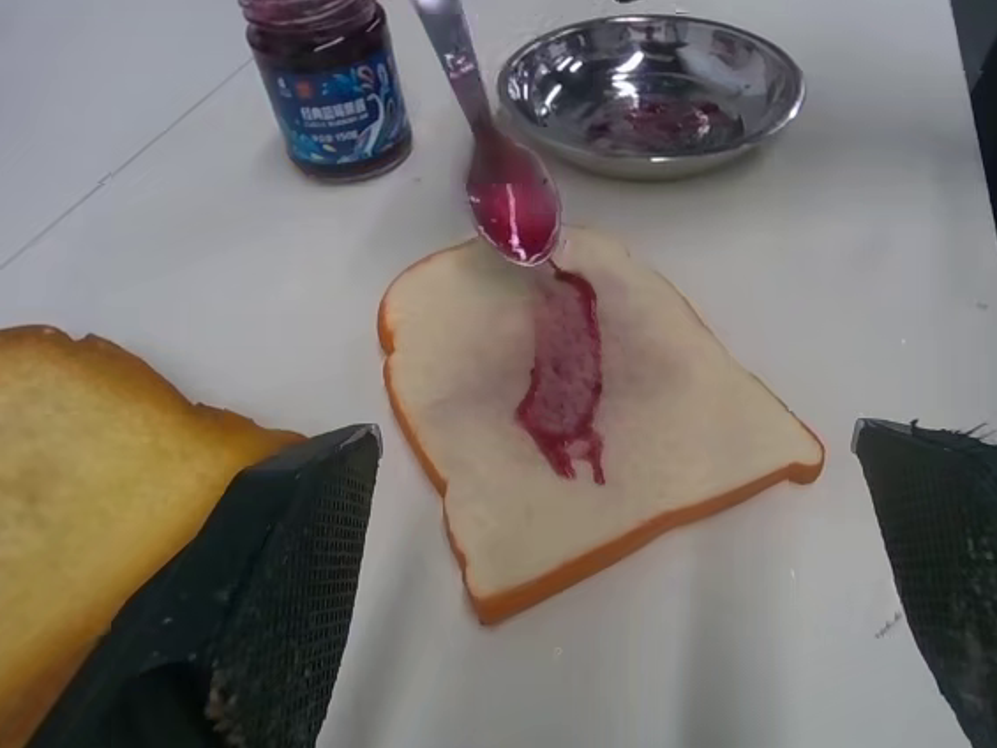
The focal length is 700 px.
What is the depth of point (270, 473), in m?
0.08
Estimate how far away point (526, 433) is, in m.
0.21
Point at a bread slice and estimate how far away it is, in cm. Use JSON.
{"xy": [697, 438], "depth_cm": 20.6}
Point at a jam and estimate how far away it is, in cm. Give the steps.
Position in the image: (318, 36)
Endpoints: (263, 79), (391, 51)
Size in the image = √((391 − 263)² + (79 − 51)²) = 131 px
Real size ≈ 5.2 cm
Depth = focal length × real size ÷ size in the image = 700 × 5.2 ÷ 131 = 27.8 cm
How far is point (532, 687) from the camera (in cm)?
16.7
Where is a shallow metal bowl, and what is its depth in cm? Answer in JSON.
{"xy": [630, 97], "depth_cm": 34.6}
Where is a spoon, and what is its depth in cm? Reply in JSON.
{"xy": [510, 187], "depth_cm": 21.7}
